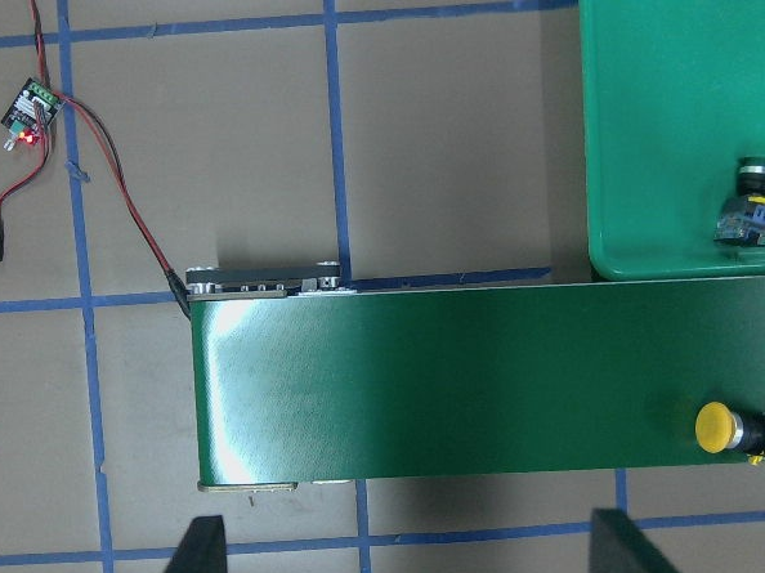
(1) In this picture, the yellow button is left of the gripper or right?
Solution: Right
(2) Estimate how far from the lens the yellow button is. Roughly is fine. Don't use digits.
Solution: Forty-six centimetres
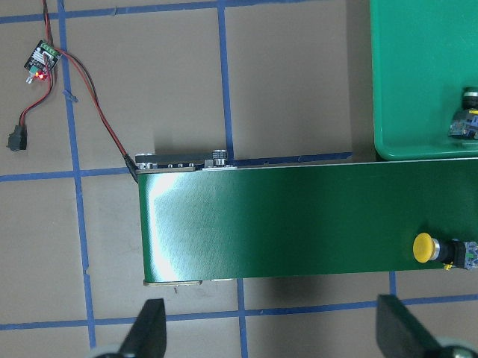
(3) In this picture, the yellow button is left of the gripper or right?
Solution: Right
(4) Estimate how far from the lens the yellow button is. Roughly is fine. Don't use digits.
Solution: Forty-five centimetres
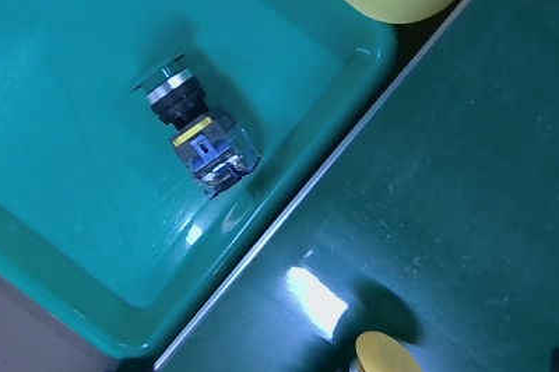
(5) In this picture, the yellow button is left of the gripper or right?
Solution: Right
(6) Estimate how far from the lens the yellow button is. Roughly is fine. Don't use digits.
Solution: Twenty-nine centimetres
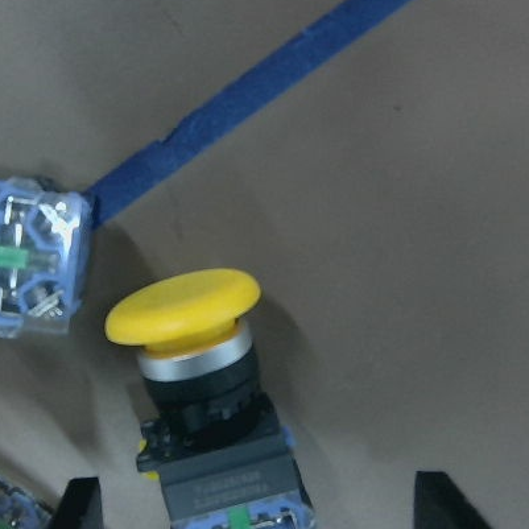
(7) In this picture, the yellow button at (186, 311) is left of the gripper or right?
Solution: Left
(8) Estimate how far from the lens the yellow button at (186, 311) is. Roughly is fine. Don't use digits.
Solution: Fourteen centimetres
